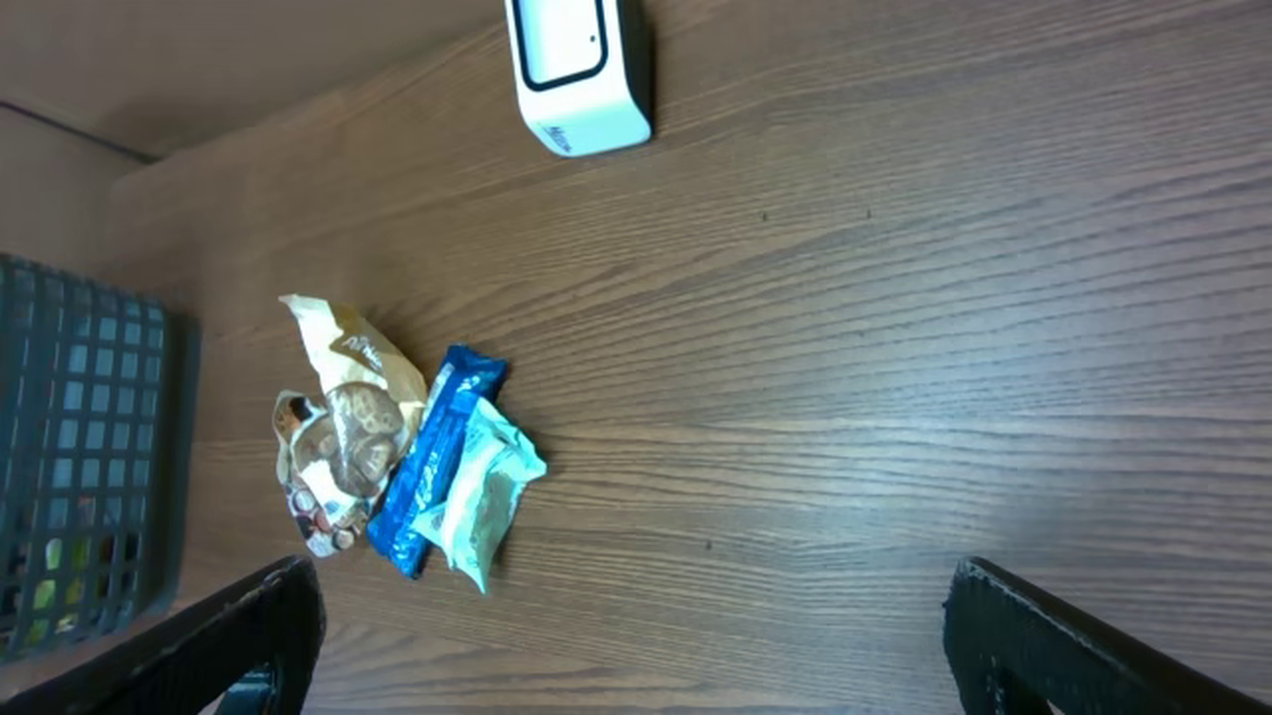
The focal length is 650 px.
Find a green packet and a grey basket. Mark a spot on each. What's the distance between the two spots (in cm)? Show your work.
Green packet: pixel (466, 525), depth ~ 45.3 cm
Grey basket: pixel (100, 354), depth ~ 63.4 cm
Offset in the image plane ~ 42.8 cm
Depth offset = 63.4 - 45.3 = 18.1 cm
Total distance = sqrt(offset in the image plane**2 + depth offset**2) = sqrt(42.8**2 + 18.1**2) = 46.5 cm
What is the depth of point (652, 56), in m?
0.498
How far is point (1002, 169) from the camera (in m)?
0.369
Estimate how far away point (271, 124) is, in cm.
74.3
